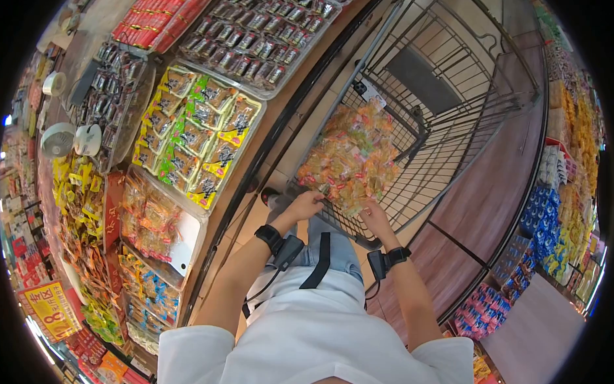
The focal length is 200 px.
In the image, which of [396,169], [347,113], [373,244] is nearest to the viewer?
[373,244]

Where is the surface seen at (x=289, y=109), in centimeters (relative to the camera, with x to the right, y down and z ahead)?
(-4.5, -22.1, 50.5)

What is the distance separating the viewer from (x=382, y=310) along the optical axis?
3.730 feet

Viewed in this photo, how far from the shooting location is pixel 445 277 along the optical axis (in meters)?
0.856

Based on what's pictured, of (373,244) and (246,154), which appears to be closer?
(246,154)

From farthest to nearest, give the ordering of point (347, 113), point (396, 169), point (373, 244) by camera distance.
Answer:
1. point (396, 169)
2. point (347, 113)
3. point (373, 244)

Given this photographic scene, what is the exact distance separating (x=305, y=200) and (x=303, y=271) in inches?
6.35

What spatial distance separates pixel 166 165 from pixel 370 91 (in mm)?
760

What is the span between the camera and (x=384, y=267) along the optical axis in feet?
1.341

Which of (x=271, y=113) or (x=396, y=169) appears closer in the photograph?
(x=271, y=113)

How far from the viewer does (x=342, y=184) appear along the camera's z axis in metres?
0.723

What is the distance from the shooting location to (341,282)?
38.5 centimetres

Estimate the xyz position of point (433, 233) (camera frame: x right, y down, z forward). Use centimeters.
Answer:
(84.3, 27.4, 112.7)

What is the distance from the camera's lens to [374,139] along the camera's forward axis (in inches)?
30.29

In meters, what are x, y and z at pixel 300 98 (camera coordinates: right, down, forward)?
(-0.018, -0.255, 0.508)

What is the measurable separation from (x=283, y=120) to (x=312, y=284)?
409 millimetres

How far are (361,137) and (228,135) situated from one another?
52.5 centimetres

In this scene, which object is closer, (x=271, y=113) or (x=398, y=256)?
(x=398, y=256)

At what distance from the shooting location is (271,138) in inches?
20.33

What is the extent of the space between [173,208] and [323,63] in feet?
1.886

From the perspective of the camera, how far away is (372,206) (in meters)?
0.500

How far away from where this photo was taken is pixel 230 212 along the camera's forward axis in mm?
568

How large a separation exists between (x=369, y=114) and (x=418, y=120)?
0.234m
